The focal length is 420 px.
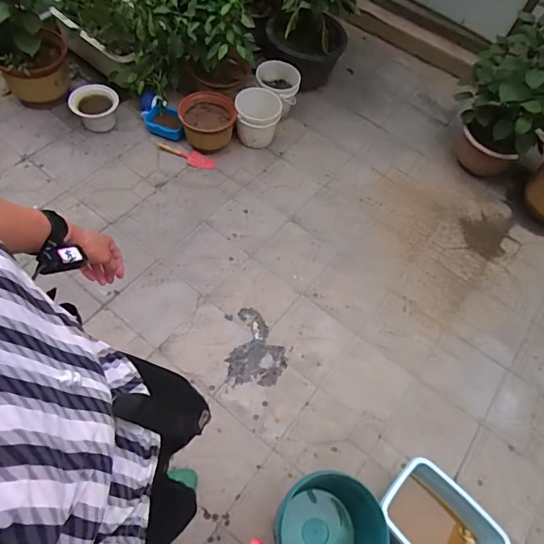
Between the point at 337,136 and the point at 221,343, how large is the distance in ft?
3.543

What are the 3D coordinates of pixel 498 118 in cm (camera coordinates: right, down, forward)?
(87.3, -59.3, 161.5)

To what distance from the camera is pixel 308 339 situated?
1.451 meters

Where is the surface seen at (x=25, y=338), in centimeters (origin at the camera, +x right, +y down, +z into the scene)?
(-17.2, 4.6, 29.8)

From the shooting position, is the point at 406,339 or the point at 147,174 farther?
the point at 147,174

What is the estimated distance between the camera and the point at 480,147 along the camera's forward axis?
1726 millimetres

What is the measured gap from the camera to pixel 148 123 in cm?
172.0

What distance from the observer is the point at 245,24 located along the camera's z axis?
1.454m

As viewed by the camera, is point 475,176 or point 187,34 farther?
point 475,176

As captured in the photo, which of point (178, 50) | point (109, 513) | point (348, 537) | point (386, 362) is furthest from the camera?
point (178, 50)

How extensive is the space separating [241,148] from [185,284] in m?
0.658

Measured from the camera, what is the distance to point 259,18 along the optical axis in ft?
6.007

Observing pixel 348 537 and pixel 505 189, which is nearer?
pixel 348 537

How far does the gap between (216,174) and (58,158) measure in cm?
60.8

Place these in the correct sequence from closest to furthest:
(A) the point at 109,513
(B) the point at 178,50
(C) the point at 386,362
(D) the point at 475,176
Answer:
(A) the point at 109,513
(C) the point at 386,362
(B) the point at 178,50
(D) the point at 475,176

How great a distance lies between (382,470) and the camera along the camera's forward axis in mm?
1264

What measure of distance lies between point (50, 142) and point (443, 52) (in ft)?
5.919

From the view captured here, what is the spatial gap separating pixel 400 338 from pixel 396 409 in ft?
0.833

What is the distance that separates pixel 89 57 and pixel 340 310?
4.692 feet

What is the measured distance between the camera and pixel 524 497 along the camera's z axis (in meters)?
1.263

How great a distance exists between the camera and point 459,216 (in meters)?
1.763

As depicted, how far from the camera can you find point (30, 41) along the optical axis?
55.76 inches

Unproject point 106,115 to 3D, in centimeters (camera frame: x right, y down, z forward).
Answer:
(-67.2, -63.5, 172.2)
